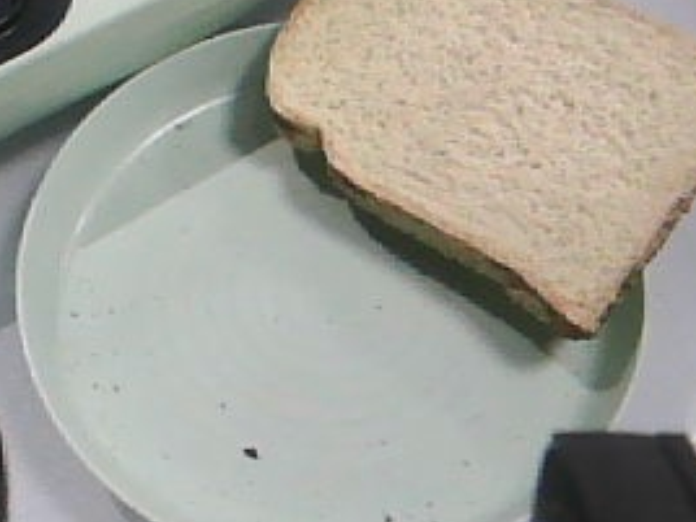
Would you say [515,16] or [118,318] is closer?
[118,318]

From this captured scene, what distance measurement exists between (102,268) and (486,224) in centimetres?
11.8

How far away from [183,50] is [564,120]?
124 mm

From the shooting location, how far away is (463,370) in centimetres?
38.2

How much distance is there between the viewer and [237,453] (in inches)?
14.33

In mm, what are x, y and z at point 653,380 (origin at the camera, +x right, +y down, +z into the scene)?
(91, 36, 390)

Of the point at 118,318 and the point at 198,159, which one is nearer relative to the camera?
the point at 118,318

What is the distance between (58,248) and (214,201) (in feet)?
0.17

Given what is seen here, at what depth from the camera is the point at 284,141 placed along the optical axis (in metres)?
0.42

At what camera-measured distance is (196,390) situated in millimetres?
373

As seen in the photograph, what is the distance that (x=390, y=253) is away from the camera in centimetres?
40.1

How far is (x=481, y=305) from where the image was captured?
1.290 ft

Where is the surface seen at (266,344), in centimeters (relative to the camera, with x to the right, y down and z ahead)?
(-2.5, 2.5, 38.2)

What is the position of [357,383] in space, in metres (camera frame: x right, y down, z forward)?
(0.003, 0.036, 0.377)

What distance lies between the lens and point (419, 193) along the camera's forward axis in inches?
14.95

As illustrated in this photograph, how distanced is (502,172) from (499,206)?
12 millimetres

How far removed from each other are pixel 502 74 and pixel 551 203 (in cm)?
4.9

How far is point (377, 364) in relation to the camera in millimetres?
381

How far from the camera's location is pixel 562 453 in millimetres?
109

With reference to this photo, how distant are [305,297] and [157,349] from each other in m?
0.05
